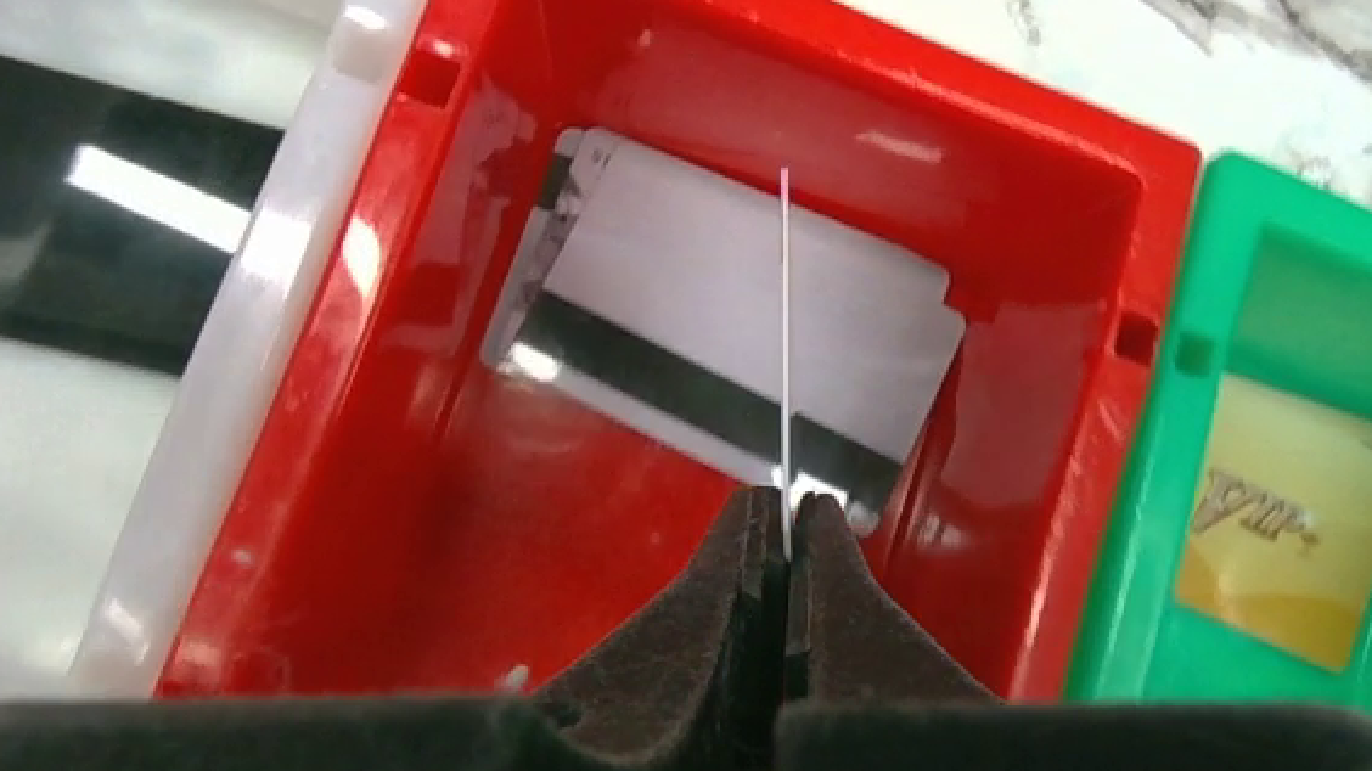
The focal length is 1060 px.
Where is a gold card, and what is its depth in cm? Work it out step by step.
Pixel: (1300, 490)
Endpoints: (1253, 632), (1323, 407)
Span in the image = sqrt((1323 - 1253)^2 + (632 - 407)^2) = 236 px
Real span: about 5.7 cm
Distance from the camera = focal length * real span / span in the image = 1060 * 5.7 / 236 = 25.6 cm
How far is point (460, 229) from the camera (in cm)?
17.2
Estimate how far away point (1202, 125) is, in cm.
26.1
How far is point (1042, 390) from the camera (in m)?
0.183
